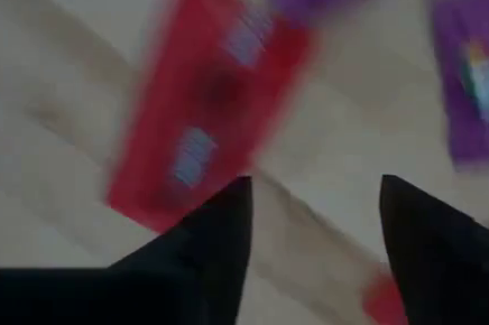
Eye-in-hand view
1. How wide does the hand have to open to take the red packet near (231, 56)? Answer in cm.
5.5 cm
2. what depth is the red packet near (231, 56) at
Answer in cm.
14.7 cm
